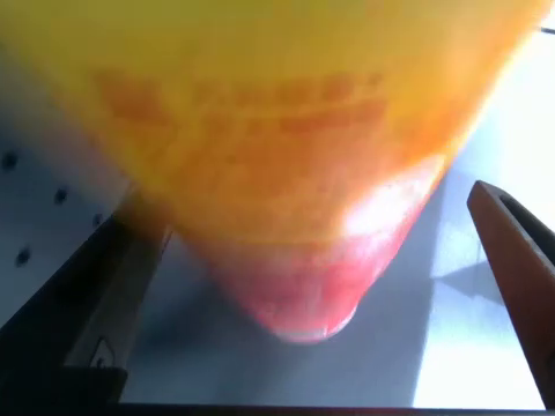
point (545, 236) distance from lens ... 9 cm
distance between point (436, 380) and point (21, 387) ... 18 cm
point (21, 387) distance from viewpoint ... 6 cm
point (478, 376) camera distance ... 19 cm
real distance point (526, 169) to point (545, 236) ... 17 cm
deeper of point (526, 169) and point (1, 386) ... point (526, 169)
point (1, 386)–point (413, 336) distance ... 18 cm
